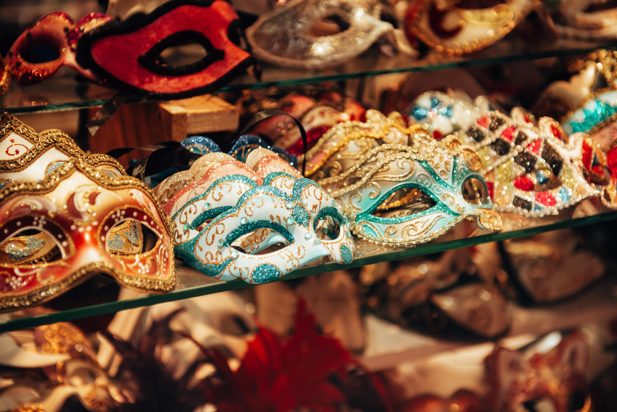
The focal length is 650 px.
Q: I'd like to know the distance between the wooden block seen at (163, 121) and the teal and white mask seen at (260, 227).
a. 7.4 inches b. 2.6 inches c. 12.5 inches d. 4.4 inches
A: a. 7.4 inches
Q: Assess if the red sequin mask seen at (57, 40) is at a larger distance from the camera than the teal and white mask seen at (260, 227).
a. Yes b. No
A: a. Yes
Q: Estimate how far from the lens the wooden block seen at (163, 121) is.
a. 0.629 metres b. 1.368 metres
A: a. 0.629 metres
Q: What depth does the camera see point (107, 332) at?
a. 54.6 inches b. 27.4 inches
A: b. 27.4 inches
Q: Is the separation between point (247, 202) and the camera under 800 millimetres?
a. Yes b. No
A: a. Yes
